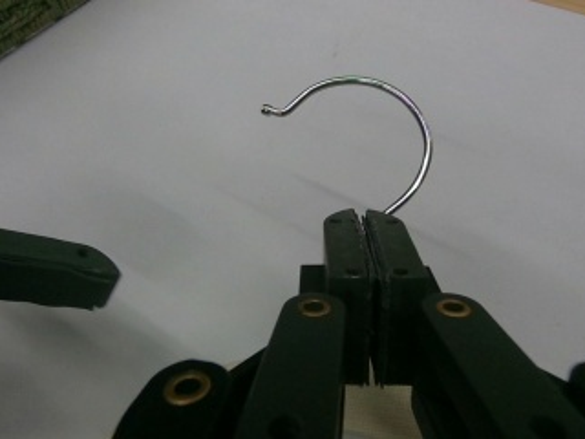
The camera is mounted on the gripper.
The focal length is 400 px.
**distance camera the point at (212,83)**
215 millimetres

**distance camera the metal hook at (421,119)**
187 millimetres

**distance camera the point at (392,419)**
125 millimetres

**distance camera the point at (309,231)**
164 millimetres

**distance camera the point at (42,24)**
250 millimetres

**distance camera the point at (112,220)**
178 millimetres

